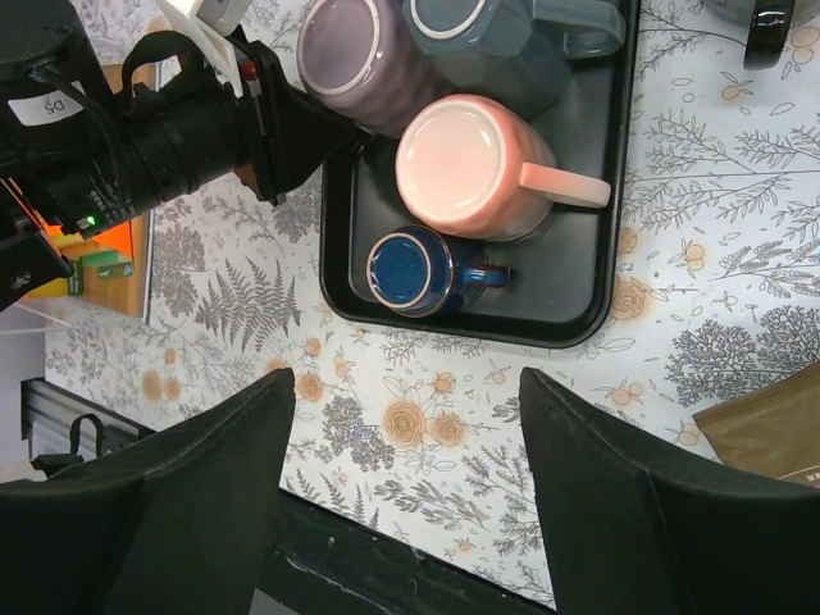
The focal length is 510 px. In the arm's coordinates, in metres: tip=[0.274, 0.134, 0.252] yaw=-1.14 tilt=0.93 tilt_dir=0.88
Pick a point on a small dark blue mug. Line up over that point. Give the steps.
Small dark blue mug: pixel (410, 269)
Where the gripper would land: (576, 323)
Offset right in the image: about -0.091 m
Offset up in the image: about 0.036 m
Image right, in the arm's axes = (cos(yaw), sin(yaw)) = (cos(-1.14), sin(-1.14)) = (0.418, -0.909)
Image up, in the arm's axes = (-sin(yaw), cos(yaw)) = (0.909, 0.418)
Move = offset right * image right + offset up * image up = -0.091 * (0.418, -0.909) + 0.036 * (0.909, 0.418) = (-0.005, 0.098) m
Goal = tip + move = (0.274, 0.134) + (-0.005, 0.098) = (0.269, 0.232) m
Distance to move = sqrt((-0.005)^2 + 0.098^2) = 0.098 m
Lined up before moving (within 0.02 m)? 0.098 >= 0.02, so no
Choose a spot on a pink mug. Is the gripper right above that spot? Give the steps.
Pink mug: pixel (468, 168)
Where the gripper would land: (576, 323)
Offset right in the image: about -0.046 m
Offset up in the image: about 0.095 m
Image right, in the arm's axes = (cos(yaw), sin(yaw)) = (cos(-1.14), sin(-1.14)) = (0.418, -0.909)
Image up, in the arm's axes = (-sin(yaw), cos(yaw)) = (0.909, 0.418)
Move = offset right * image right + offset up * image up = -0.046 * (0.418, -0.909) + 0.095 * (0.909, 0.418) = (0.067, 0.082) m
Goal = tip + move = (0.274, 0.134) + (0.067, 0.082) = (0.341, 0.216) m
Distance to move = sqrt(0.067^2 + 0.082^2) = 0.106 m
Lined up (within 0.02 m)? 0.106 >= 0.02, so no
